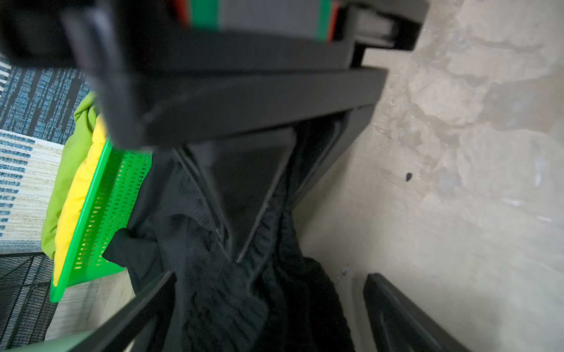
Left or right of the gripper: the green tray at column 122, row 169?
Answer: left
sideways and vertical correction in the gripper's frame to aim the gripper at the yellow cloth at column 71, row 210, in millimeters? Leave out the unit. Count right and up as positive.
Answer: [-303, -91]
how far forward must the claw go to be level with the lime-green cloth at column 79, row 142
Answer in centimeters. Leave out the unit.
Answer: 26
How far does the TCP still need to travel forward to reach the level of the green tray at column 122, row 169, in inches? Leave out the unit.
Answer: 9
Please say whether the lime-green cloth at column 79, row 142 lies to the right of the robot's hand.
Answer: No.
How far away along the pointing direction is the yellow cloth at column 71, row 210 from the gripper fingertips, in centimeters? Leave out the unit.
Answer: 17
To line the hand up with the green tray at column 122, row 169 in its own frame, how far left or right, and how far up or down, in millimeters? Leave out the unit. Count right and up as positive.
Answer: [-246, -51]
